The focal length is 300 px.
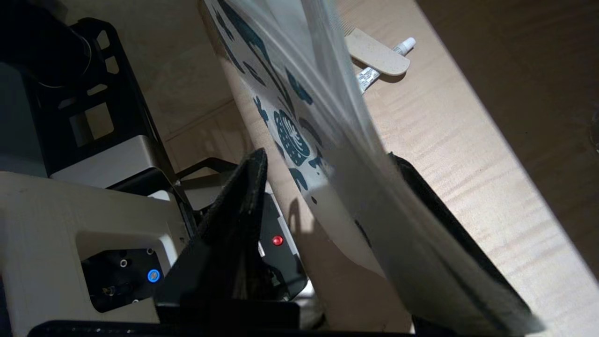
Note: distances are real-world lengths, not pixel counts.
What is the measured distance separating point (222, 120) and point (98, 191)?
0.881 m

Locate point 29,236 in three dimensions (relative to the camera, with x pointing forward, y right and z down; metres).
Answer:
(0.178, -0.161, 0.041)

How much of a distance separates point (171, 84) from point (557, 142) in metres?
1.228

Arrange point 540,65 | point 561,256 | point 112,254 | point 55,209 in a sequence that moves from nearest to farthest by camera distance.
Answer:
point 55,209 < point 561,256 < point 540,65 < point 112,254

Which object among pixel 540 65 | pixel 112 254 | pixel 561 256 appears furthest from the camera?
pixel 112 254

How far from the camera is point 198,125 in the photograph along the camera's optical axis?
44.36 inches

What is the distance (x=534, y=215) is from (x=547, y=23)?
0.599 feet

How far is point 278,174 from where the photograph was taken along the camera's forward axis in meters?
0.287

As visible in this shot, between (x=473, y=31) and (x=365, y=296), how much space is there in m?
0.268

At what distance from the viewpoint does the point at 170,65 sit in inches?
47.79

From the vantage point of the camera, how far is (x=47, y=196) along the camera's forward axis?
0.204 meters

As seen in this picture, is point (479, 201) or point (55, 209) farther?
point (479, 201)

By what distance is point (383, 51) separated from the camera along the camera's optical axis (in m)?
0.281

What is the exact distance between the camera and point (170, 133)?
1144 mm

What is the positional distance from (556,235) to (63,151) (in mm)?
576

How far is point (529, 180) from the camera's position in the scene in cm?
25.5

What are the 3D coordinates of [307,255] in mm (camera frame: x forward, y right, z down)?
(271, 6, 79)

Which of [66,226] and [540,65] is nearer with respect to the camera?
[66,226]

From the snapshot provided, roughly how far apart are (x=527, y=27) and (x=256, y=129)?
0.276 m

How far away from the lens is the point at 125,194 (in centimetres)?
29.7

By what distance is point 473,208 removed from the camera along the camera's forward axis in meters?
0.255

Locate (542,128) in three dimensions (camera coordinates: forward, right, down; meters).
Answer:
(0.262, 0.213, -0.034)
